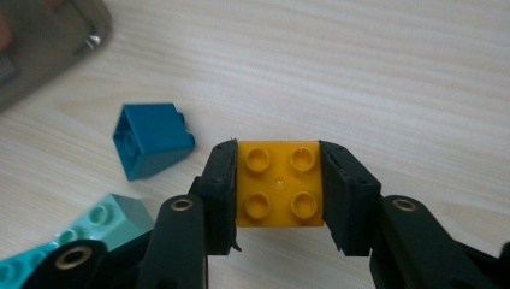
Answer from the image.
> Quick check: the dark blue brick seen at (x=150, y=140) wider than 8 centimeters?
no
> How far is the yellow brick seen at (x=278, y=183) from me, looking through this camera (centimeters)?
9.6 centimeters
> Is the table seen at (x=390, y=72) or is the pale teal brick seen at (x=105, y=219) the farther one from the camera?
the table
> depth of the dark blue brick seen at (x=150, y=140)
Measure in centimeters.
13.3 centimeters
